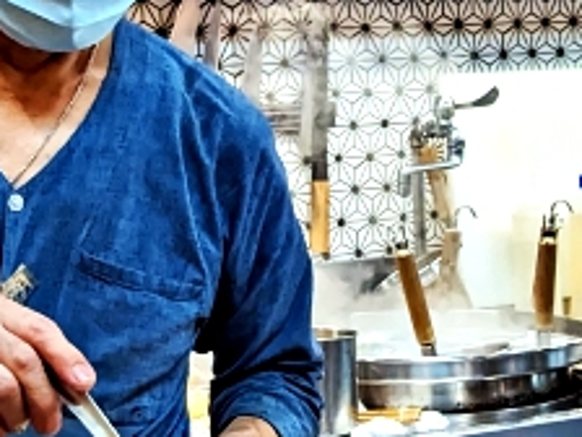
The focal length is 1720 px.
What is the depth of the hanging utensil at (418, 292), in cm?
344.1
